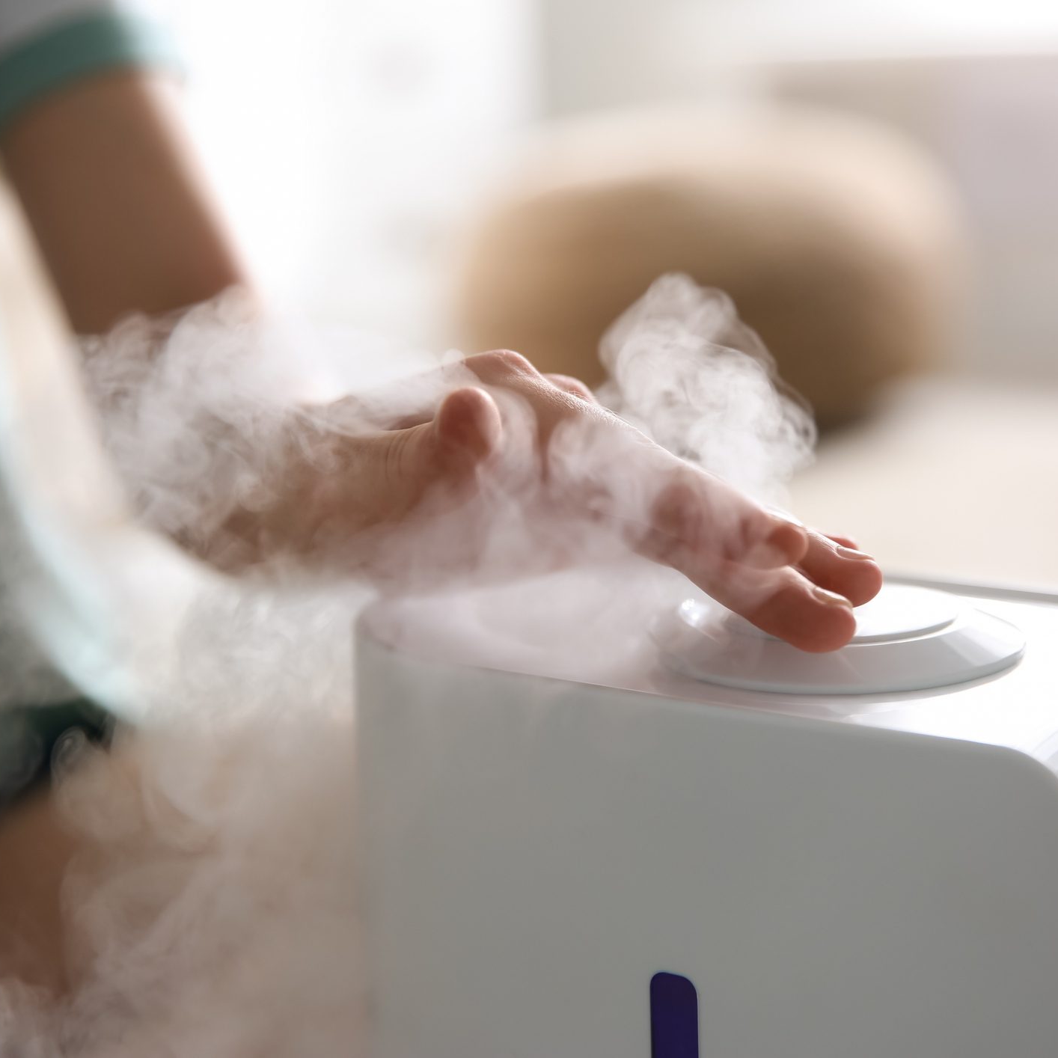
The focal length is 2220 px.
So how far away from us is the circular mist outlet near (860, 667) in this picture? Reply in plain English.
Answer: Depth: 0.68 m.
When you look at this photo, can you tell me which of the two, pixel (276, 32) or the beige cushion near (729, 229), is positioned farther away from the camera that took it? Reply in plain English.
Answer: Looks like pixel (276, 32).
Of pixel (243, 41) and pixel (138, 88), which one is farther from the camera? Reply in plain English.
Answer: Pixel (243, 41), by depth.
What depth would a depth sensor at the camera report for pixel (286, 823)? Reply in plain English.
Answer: 0.77 m, roughly.
